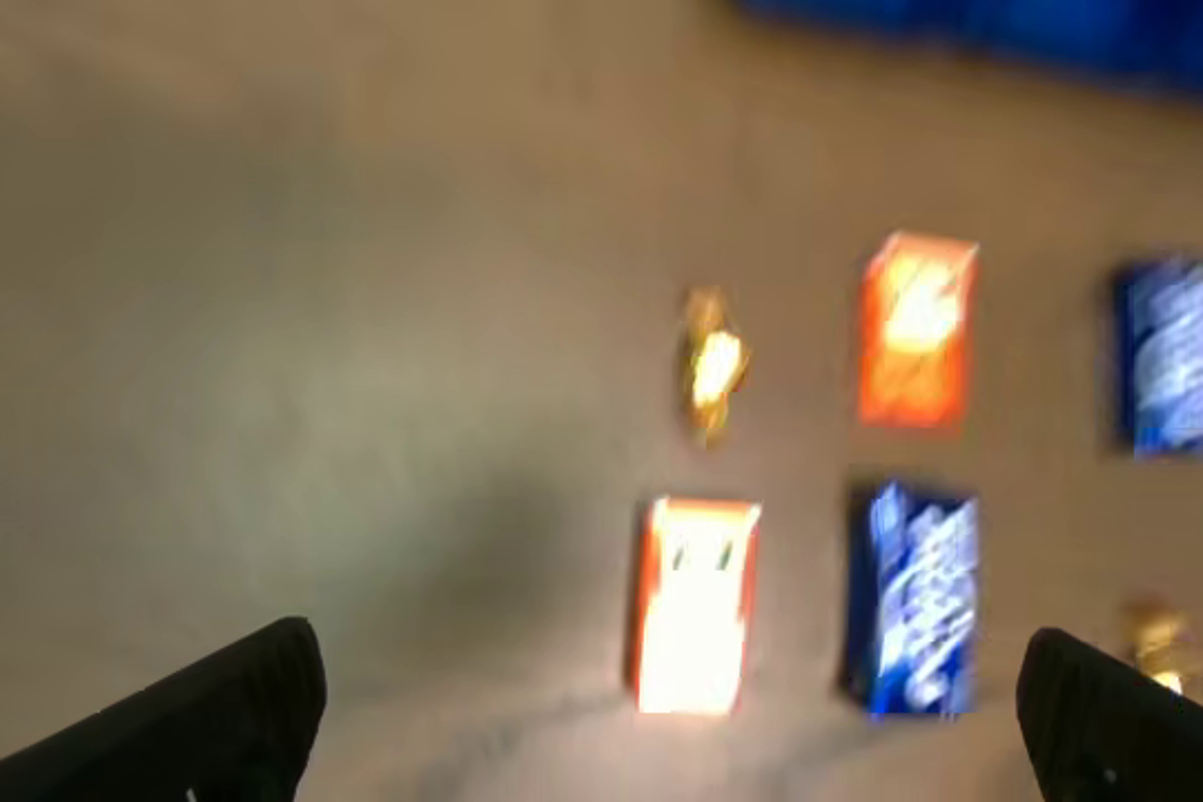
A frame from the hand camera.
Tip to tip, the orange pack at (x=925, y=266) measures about 0.079 meters.
